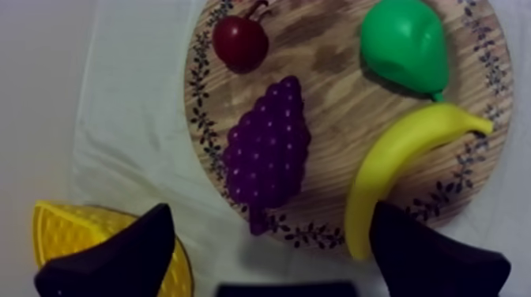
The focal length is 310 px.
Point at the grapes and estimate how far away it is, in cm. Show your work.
Position in the image: (269, 150)
Edges: (250, 230), (279, 82)
Size in pixels = √((279 - 250)² + (230 - 82)²) = 151 px
Real size ≈ 13.1 cm
Distance = focal length × real size / size in pixels = 310 × 13.1 / 151 = 26.9 cm
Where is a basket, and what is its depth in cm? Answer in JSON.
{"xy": [87, 238], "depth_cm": 42.1}
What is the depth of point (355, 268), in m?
0.272
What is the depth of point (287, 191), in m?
0.256
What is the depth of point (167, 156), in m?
0.358
